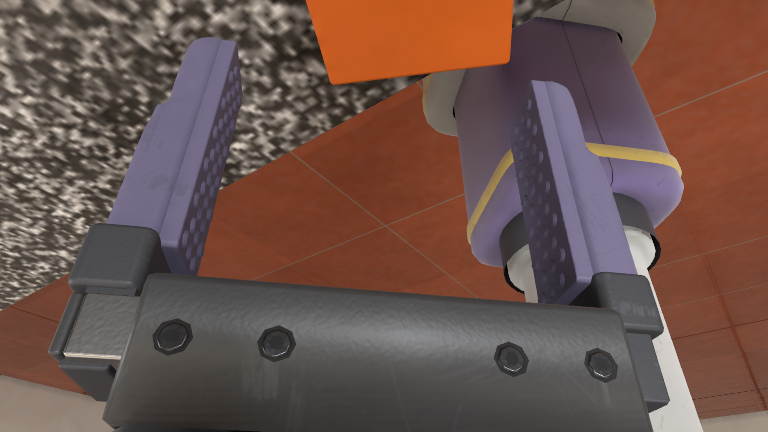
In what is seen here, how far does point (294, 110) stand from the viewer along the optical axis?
0.253m

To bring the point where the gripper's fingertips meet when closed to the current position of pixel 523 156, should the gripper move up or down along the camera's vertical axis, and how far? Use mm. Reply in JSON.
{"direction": "down", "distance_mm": 17}

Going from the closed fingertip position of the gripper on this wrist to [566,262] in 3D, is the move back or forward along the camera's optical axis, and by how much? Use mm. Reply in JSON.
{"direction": "back", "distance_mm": 30}

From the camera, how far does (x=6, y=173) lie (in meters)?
0.291

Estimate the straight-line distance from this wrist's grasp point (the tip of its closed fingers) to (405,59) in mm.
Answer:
71

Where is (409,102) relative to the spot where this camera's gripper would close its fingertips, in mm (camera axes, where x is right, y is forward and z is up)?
(76, 1392, 305)

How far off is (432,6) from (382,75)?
3.4 centimetres

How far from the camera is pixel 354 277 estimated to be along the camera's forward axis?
2.406m

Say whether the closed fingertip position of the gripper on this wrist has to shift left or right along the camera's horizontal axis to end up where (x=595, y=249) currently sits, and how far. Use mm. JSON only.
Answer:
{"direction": "right", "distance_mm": 39}

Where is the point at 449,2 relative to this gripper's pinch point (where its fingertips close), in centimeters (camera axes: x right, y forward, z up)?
(2.2, 4.6, 4.0)

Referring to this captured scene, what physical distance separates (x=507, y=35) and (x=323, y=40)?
0.066m

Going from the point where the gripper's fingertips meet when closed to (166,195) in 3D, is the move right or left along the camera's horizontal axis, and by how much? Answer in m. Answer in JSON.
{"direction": "left", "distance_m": 0.037}

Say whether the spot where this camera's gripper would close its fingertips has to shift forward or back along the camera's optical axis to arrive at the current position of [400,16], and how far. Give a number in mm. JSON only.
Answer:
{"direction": "forward", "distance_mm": 51}

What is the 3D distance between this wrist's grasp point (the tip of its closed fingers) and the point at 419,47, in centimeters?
6.9

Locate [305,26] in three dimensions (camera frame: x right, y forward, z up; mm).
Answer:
(-33, 214, 79)

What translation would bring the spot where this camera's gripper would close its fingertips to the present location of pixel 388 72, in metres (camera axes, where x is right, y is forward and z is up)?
(0.002, 0.070, 0.023)

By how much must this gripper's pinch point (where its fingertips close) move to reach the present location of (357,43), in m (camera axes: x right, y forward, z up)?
(-0.010, 0.060, 0.031)

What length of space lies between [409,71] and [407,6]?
2.7cm

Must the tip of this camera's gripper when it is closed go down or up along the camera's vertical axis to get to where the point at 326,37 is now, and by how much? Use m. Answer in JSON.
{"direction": "up", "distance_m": 0.032}

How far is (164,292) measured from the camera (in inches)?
2.67
